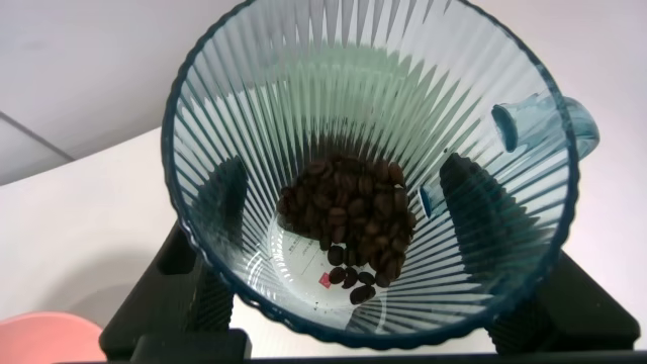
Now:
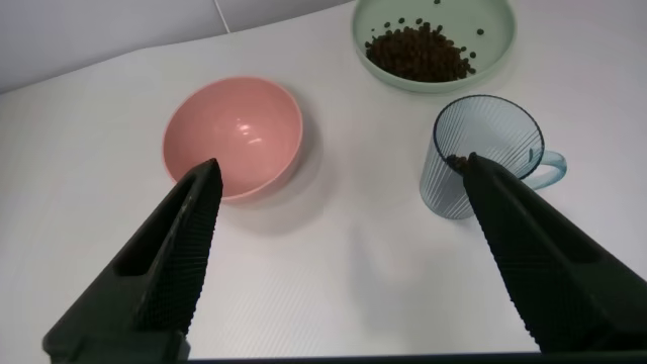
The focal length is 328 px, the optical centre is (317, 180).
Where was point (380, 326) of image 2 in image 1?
out of view
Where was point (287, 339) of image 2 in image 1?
out of view
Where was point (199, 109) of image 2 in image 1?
out of view
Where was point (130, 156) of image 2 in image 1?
out of view
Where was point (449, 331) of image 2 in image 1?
out of view
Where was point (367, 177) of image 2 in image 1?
out of view
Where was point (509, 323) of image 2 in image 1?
out of view
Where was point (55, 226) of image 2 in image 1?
out of view
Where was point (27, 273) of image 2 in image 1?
out of view
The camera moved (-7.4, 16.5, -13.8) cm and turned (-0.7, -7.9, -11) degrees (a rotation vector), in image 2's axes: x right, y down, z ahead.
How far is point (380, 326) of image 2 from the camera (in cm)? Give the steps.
In image 1: out of view, so can't triangulate
Depth by eye ≈ 30.6 cm
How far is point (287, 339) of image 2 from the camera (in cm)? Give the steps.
In image 1: out of view, so can't triangulate
Depth by eye ≈ 31.1 cm
